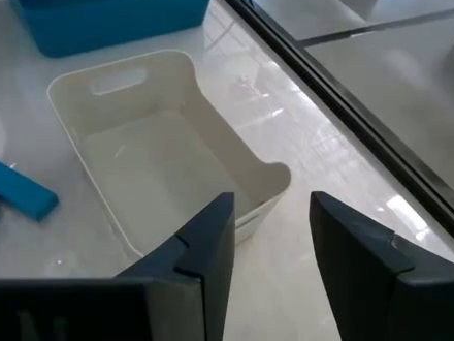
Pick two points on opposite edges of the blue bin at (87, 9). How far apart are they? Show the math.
Real span ≈ 23.2 cm
Edges: (17, 12), (204, 12)
Apparent span = 204 − 17 = 187 px
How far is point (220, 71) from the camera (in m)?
0.458
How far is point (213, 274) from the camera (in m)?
0.067
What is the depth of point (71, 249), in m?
0.275
